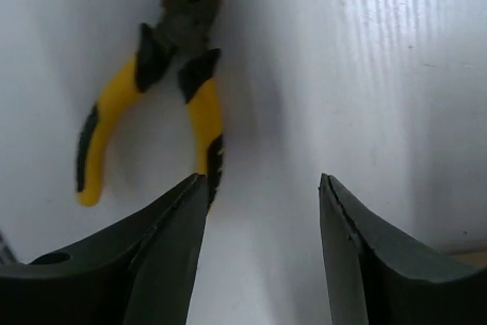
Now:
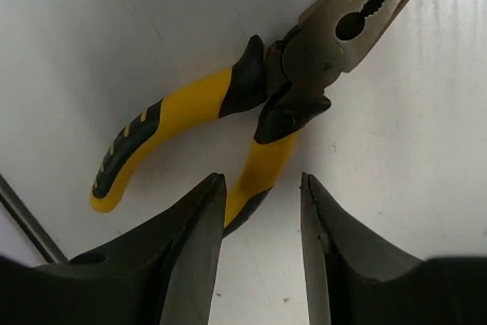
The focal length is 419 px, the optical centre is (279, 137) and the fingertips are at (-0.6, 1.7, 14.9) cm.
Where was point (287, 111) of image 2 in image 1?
[190, 69]
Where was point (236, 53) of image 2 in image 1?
[133, 43]
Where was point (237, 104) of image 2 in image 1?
[148, 78]
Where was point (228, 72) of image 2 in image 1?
[133, 59]
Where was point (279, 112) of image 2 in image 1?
[185, 72]
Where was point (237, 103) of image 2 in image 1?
[147, 77]
